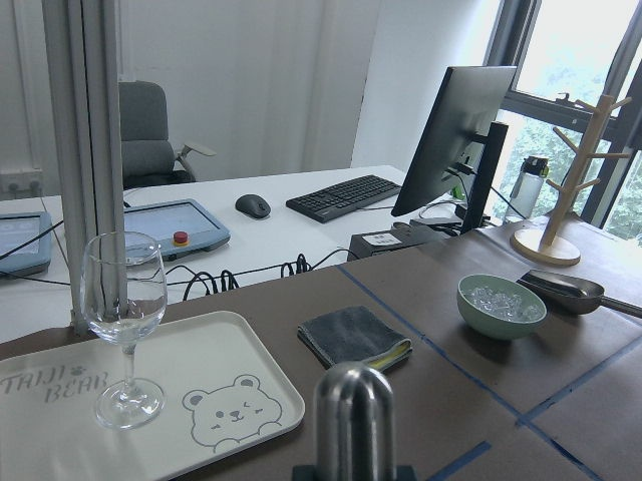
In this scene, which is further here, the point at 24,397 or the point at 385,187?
the point at 385,187

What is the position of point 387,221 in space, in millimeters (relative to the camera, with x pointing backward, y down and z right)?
(-1348, -62, 191)

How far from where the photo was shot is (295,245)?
1143 millimetres

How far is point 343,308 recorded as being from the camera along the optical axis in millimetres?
740

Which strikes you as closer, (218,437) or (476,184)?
(218,437)

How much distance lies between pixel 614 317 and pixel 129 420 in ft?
2.67

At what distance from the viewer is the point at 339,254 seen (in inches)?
44.41

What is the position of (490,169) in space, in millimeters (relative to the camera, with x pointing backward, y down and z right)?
(-1139, -179, 411)

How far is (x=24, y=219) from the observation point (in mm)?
1014

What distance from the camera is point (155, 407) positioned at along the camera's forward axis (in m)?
0.51

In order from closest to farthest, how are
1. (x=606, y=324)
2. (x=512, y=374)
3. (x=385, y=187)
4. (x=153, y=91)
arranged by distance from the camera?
(x=512, y=374) → (x=606, y=324) → (x=385, y=187) → (x=153, y=91)

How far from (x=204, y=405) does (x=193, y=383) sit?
0.04 m

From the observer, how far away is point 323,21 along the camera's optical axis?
2.45 m

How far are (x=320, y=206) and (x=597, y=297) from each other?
74.8 centimetres

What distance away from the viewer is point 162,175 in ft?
7.04

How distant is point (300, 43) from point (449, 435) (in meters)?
2.47

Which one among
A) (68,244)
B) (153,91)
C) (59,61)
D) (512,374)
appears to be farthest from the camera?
(153,91)

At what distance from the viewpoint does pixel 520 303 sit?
744 mm

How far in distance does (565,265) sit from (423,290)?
0.39 m

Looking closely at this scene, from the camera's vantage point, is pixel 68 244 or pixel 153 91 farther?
pixel 153 91

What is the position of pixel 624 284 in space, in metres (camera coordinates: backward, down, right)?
(-0.969, 0.085, 0.631)

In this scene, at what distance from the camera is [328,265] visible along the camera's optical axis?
42.42 inches

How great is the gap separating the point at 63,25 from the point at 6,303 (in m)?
0.55
